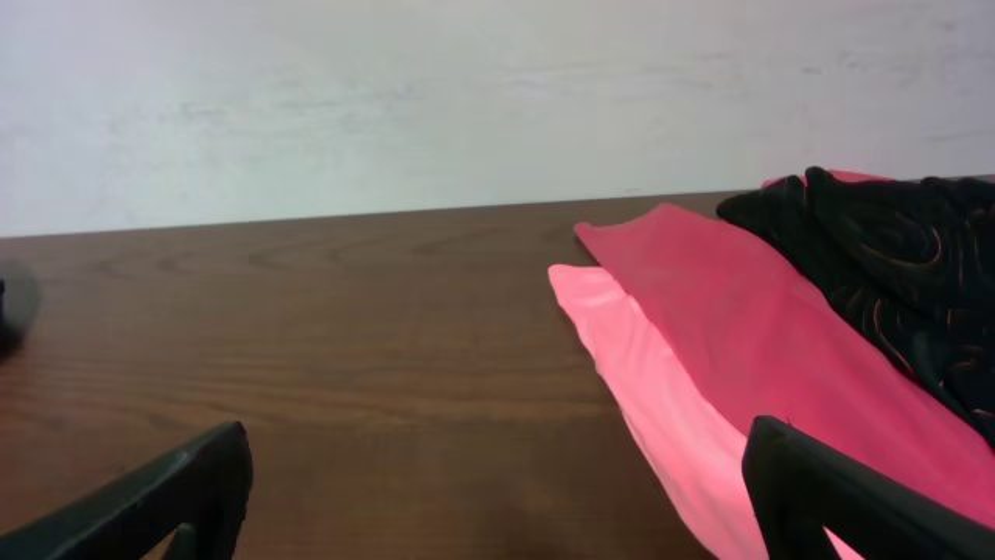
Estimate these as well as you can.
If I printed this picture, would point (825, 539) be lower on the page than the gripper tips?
Yes.
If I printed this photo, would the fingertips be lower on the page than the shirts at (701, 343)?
Yes.
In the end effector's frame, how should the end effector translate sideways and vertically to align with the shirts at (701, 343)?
It's 14.4 cm right and 11.6 cm down in the gripper's frame.
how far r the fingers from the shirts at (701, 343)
29.6 cm from the fingertips.
